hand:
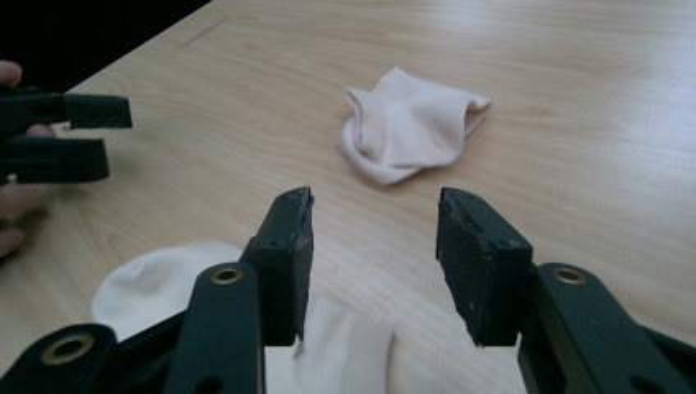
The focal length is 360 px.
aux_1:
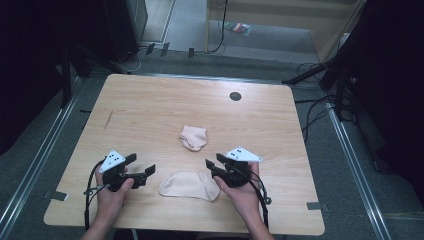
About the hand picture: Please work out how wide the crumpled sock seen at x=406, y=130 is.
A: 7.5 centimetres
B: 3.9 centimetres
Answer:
A
